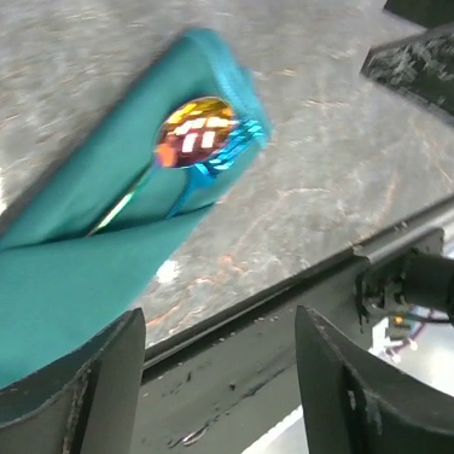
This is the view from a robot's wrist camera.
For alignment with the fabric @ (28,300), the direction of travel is left.
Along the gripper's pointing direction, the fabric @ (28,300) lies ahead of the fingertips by 0.052 meters.
